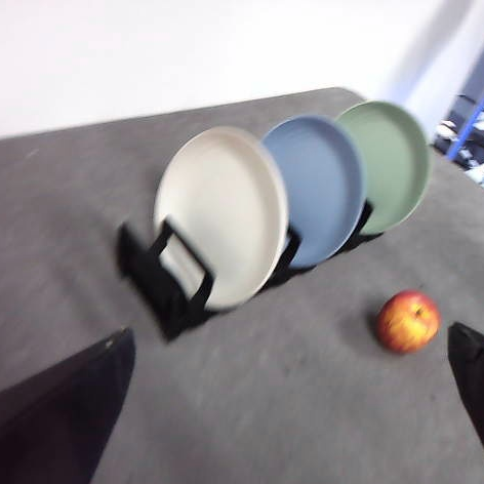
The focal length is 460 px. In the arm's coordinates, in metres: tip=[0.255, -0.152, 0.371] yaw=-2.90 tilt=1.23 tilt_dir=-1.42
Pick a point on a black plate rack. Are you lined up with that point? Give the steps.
Black plate rack: at (157, 275)
Spot straight below the gripper: below the image
Offset right in the image ≈ -0.086 m
Offset up in the image ≈ 0.292 m
Image right, in the arm's axes = (cos(yaw), sin(yaw)) = (cos(-2.90), sin(-2.90)) = (-0.971, -0.239)
Image up, in the arm's axes = (-sin(yaw), cos(yaw)) = (0.239, -0.971)
Move = offset right × image right + offset up × image up = -0.086 × (-0.971, -0.239) + 0.292 × (0.239, -0.971) = (0.153, -0.263) m
Target = tip + move = (0.255, -0.152) + (0.153, -0.263) = (0.408, -0.415) m
Length of the move = √(0.153² + (-0.263)²) = 0.304 m
Lined up (within 0.02 m)? 0.304 ≥ 0.02, so no
